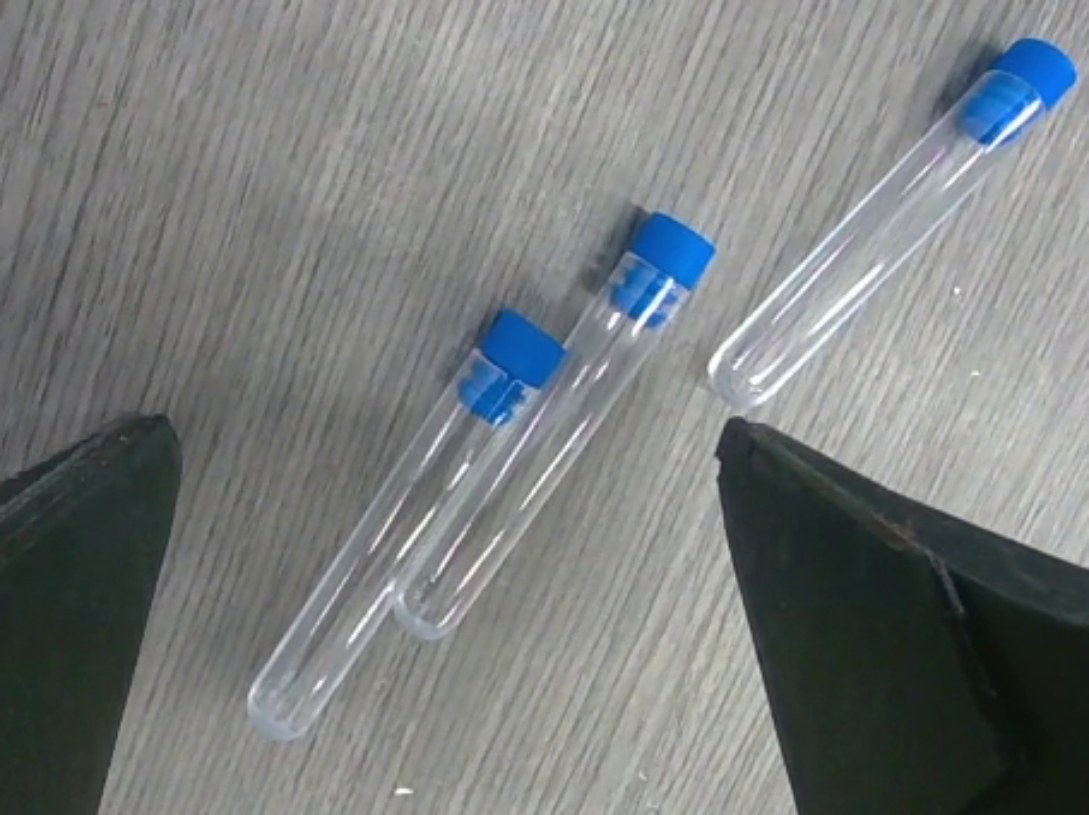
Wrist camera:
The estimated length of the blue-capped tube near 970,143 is 3.3 inches.
